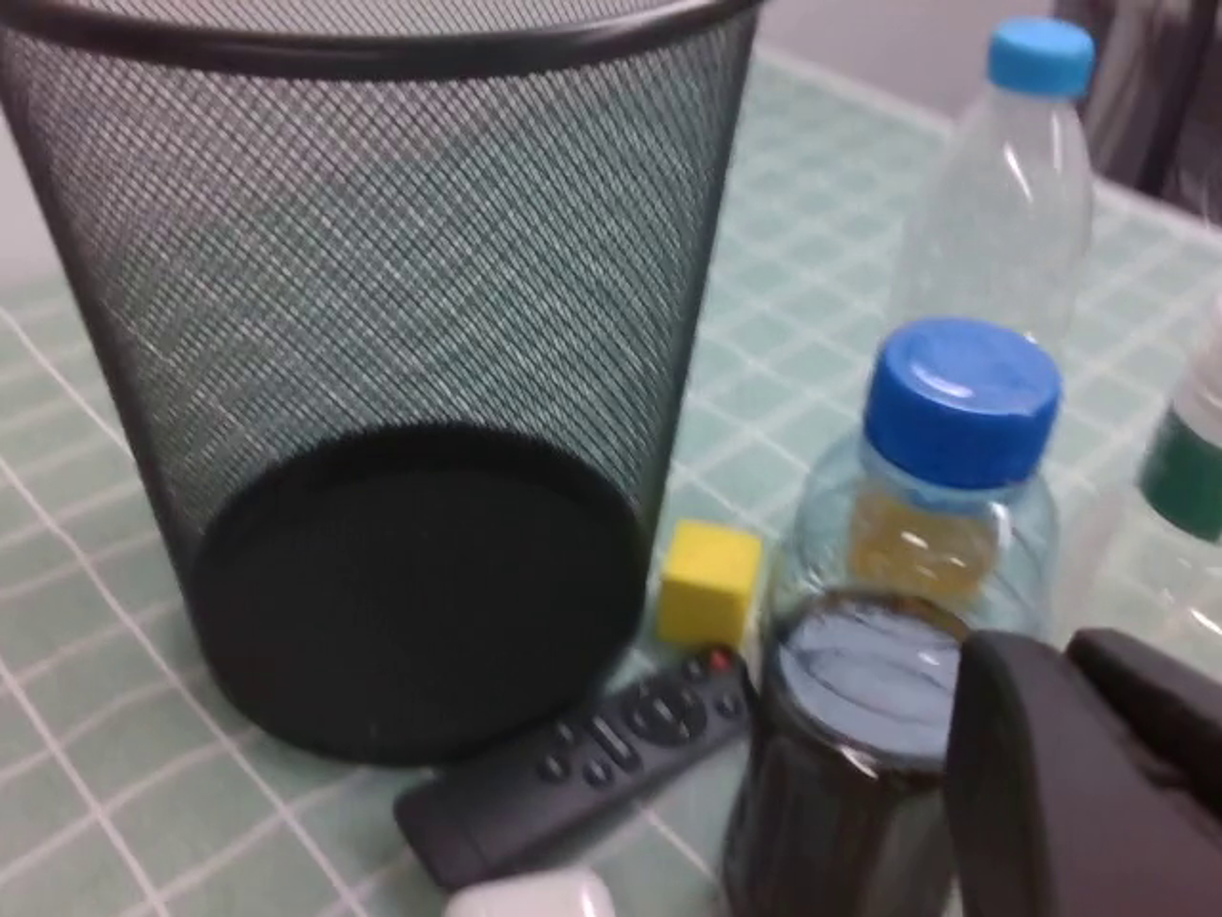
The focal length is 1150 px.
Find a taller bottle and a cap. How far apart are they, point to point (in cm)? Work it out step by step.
Taller bottle: pixel (999, 228), depth ~ 39.3 cm
Cap: pixel (965, 392), depth ~ 24.3 cm
Gap in the image plane ~ 8.8 cm
Depth gap = 39.3 - 24.3 = 15.0 cm
Straight-line distance = sqrt(gap in the image plane**2 + depth gap**2) = sqrt(8.8**2 + 15.0**2) = 17.4 cm
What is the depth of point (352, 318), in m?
0.277
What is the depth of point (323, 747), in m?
0.406
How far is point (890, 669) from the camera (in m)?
0.276
